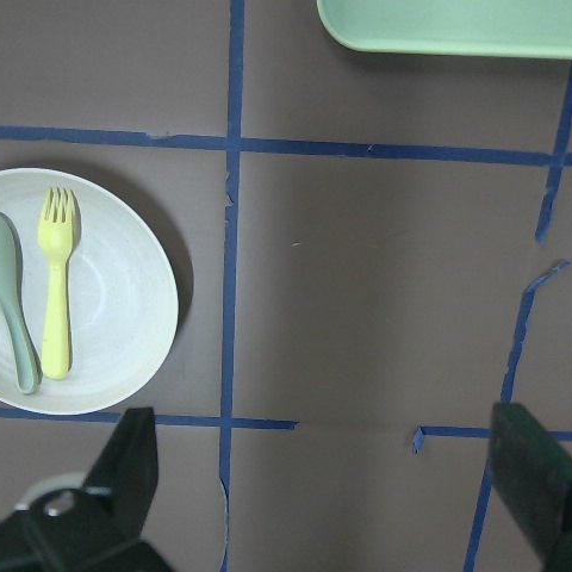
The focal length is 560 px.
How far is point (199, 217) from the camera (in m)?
0.429
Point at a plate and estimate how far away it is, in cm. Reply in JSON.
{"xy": [122, 286], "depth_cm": 44.5}
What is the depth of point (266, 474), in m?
0.505
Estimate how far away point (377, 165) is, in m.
0.414
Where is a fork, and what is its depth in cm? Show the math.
Position in the image: (58, 213)
Endpoints: (57, 188), (57, 378)
Apparent size = 378 - 188 = 190 px
True size ≈ 15.4 cm
Depth = focal length × true size / apparent size = 560 × 15.4 / 190 = 45.4 cm
